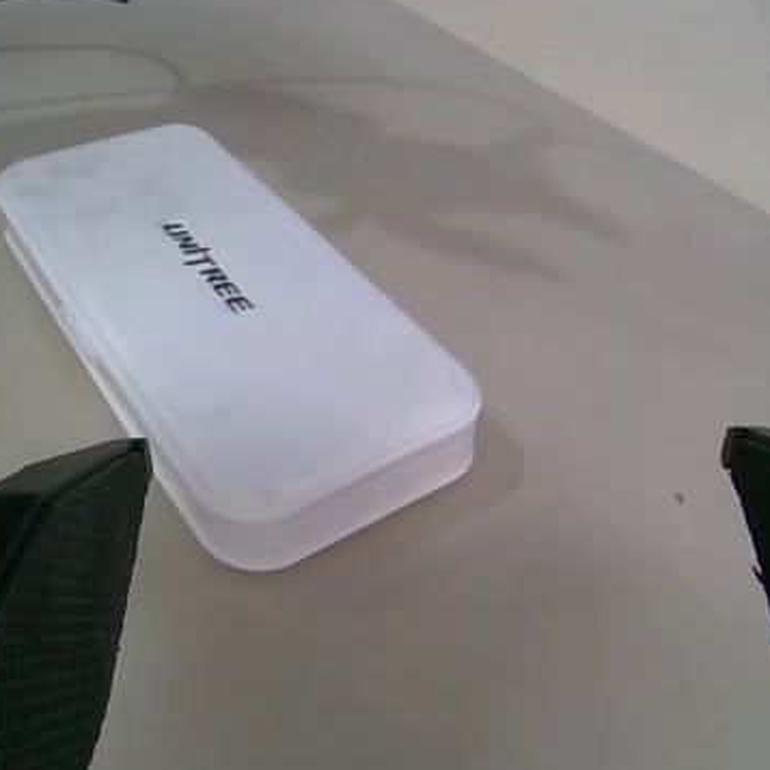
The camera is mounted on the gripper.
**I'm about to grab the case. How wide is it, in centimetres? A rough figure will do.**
~9 centimeters

